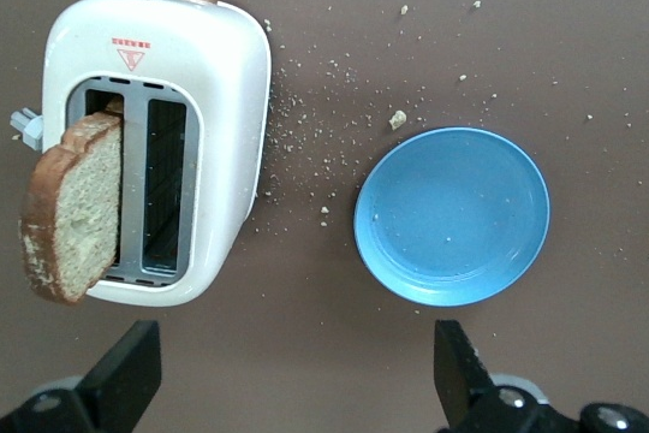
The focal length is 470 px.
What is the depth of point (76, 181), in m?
0.263
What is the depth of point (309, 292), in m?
0.522
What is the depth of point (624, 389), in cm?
55.8
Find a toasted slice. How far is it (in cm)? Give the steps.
Location: (69, 214)
Endpoints: (66, 302), (72, 126)
Size in pixels = √((72 - 66)² + (302 - 126)²) = 176 px
Actual size ≈ 10.4 cm
Distance = focal length × actual size / size in pixels = 470 × 10.4 / 176 = 27.8 cm
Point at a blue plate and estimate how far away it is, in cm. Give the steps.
Location: (451, 218)
Endpoints: (355, 217), (548, 217)
Size in pixels = 548 - 355 = 193 px
Actual size ≈ 19.6 cm
Distance = focal length × actual size / size in pixels = 470 × 19.6 / 193 = 47.7 cm
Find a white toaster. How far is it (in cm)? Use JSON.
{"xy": [184, 55], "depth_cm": 28.8}
